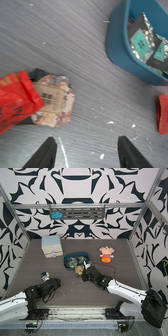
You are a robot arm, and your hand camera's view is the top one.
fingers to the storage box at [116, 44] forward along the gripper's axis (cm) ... 14
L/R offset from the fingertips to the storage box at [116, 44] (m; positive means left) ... -0.06
